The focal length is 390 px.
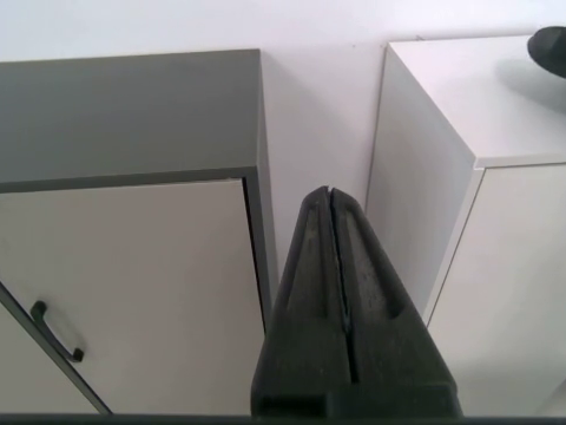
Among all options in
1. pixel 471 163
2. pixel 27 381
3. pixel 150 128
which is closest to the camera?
pixel 471 163

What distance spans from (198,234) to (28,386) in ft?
1.073

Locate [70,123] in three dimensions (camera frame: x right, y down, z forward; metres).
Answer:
(-0.197, -0.083, 0.364)

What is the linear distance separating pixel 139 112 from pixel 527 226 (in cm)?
36.1

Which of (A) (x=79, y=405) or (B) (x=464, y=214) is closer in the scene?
(B) (x=464, y=214)

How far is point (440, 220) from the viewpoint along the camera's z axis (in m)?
0.333

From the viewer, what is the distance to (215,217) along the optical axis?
0.298m

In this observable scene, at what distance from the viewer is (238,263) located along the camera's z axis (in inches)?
13.04

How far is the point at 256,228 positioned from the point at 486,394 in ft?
1.496

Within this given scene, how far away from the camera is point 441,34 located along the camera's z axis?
455 millimetres

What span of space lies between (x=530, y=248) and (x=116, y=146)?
1.207 ft

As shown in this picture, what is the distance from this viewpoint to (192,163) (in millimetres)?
300

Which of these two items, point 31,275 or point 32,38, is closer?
point 31,275

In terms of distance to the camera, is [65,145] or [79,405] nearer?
[65,145]

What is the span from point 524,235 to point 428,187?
0.089m

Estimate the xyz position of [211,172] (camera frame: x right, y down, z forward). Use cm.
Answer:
(-5.3, -2.9, 28.9)

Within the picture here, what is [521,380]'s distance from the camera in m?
0.503

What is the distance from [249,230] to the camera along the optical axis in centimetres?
31.1

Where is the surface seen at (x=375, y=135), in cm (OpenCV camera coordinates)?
(13.0, -10.8, 53.6)

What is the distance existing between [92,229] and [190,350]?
0.611 ft

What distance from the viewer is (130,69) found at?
1.447ft

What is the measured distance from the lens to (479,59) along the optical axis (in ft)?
1.309

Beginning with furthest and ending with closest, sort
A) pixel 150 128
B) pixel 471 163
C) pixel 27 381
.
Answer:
pixel 27 381 → pixel 150 128 → pixel 471 163
